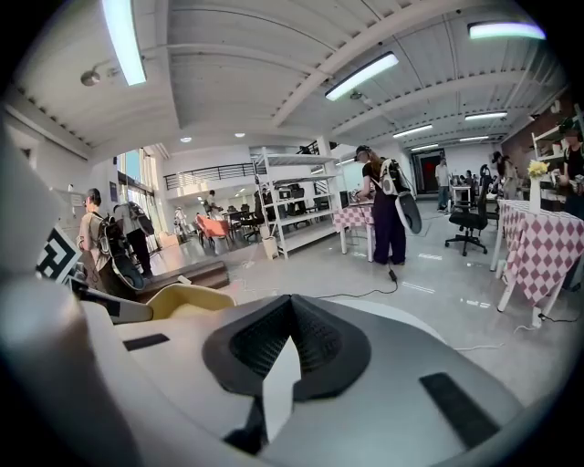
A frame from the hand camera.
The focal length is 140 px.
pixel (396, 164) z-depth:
1.23 meters
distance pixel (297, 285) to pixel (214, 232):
2.41 meters
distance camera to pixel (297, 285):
1.58 meters
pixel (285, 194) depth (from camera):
2.45 meters
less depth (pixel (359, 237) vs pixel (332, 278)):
Pixel (332, 278)
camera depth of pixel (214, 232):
2.93 meters
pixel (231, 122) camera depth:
2.17 meters
